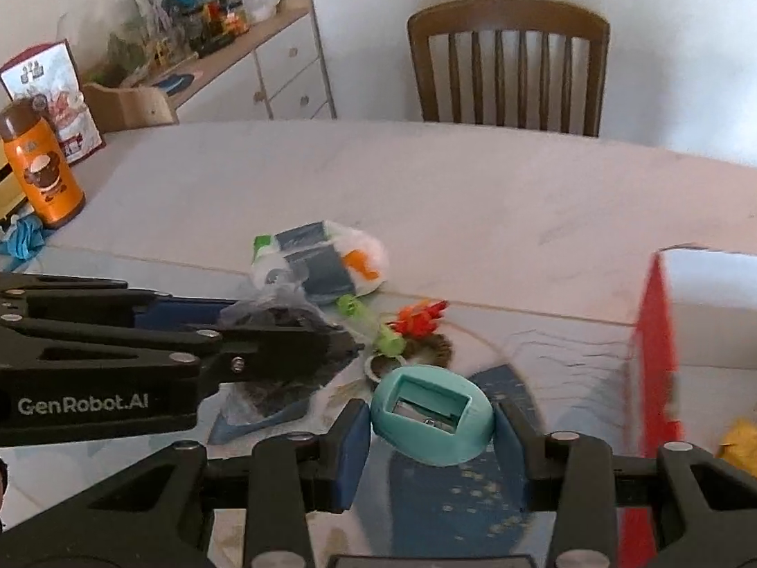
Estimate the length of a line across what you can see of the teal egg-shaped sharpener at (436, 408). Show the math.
Actual span ≈ 2.6 cm
Edges: (412, 458), (454, 374)
Apparent span = sqrt((454 - 412)^2 + (458 - 374)^2) = 94 px
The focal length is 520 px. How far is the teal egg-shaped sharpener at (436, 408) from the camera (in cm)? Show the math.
Depth = focal length * actual span / apparent span = 520 * 2.6 / 94 = 14.4 cm
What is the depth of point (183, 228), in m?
0.56
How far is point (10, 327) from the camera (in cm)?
11.0
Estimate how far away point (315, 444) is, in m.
0.10
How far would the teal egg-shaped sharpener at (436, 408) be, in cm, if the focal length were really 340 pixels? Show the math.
Depth = focal length * actual span / apparent span = 340 * 2.6 / 94 = 9.4 cm
